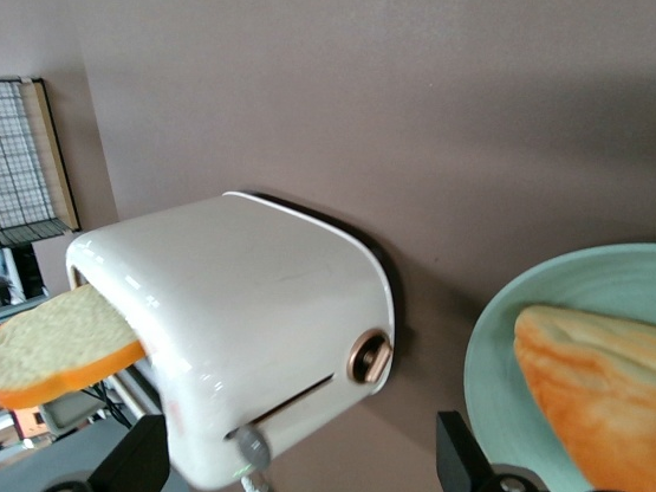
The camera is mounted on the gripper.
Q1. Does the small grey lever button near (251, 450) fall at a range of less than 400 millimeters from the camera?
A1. yes

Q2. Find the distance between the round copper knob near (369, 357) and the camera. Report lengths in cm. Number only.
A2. 29.4

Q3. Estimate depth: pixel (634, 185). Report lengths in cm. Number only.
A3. 19.7

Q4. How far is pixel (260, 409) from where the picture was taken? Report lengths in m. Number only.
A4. 0.245

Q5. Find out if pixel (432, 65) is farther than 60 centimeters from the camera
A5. no

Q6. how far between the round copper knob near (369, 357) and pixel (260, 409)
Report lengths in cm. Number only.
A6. 8.1

